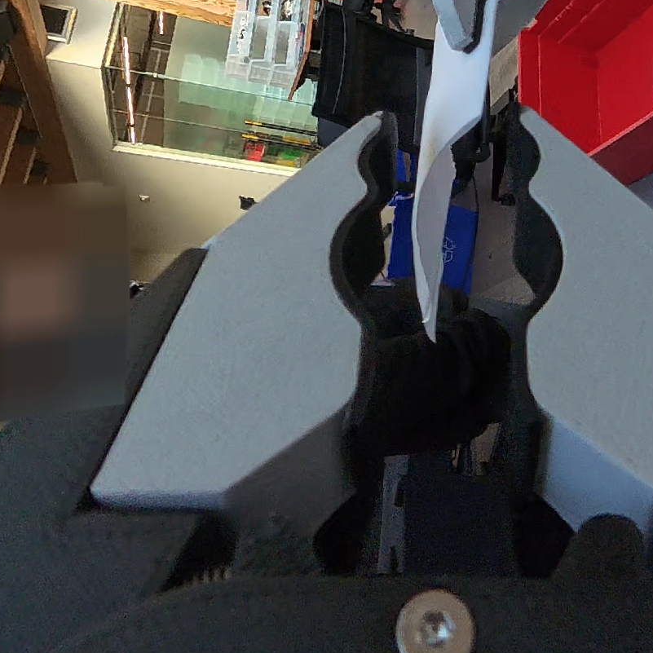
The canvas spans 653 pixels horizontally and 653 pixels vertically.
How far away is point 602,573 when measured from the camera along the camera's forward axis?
0.06m

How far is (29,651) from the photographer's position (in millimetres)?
66

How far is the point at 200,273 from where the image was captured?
0.10 meters

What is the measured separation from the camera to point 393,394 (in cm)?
60.8

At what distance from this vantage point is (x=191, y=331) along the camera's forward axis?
0.290 feet

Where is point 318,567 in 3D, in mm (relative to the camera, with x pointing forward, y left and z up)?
(65, 0, -20)

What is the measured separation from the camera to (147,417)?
0.08 m

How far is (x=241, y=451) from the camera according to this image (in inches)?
2.97

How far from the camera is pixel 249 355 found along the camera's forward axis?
0.08 metres

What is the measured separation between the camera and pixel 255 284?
3.64 inches

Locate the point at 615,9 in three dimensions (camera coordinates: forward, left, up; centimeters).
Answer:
(61.0, -30.9, 34.1)
